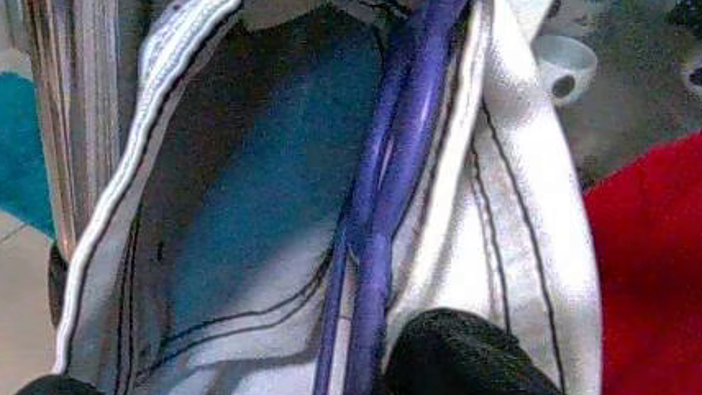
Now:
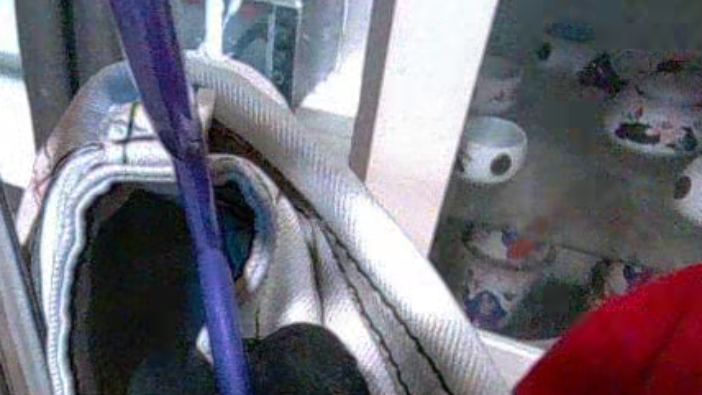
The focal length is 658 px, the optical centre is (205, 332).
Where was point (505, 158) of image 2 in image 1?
[570, 80]
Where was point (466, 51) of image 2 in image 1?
out of view
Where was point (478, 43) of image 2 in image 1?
out of view
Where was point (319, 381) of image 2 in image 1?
on the gripper
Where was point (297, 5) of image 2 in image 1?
out of view
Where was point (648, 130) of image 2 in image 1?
out of view
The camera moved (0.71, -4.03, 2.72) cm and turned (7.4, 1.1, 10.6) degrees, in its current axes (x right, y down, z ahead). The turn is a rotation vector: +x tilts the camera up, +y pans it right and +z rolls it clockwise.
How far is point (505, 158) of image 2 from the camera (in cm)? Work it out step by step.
Same point in image 1: (570, 80)
Lens distortion: small
Without the rotation = (570, 80) rotated by (-7.4, -1.1, -10.6) degrees = (496, 118)
Shift in y = 118 - 158 = -40 px
Pixels from centre = 118 - 332 = -214 px
Depth = (focal length · move down - pixels from centre · move ahead) / shift = (658 · (-4.03) - (-214) · 2.72) / (-40) = (-2651.74 - (-582.08)) / (-40) = -2069.66 / (-40) = 51.7 cm
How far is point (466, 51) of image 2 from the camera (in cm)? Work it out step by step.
Same point in image 1: out of view, so can't triangulate
Depth ≈ 41.8 cm
